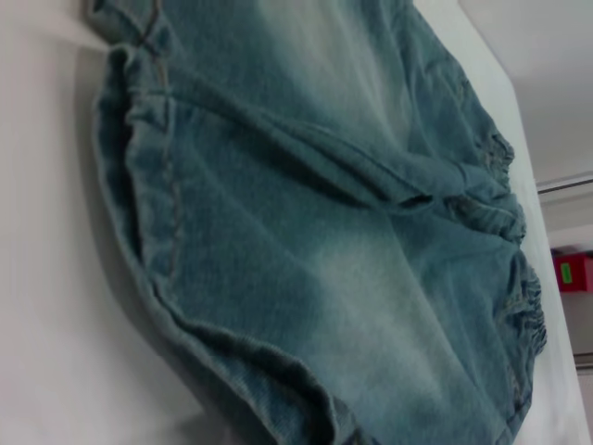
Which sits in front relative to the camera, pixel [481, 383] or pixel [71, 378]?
Pixel [71, 378].
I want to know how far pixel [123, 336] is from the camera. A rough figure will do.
About 158mm.
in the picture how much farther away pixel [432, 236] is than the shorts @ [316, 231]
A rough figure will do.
About 102mm.
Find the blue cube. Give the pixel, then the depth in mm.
Not in frame.
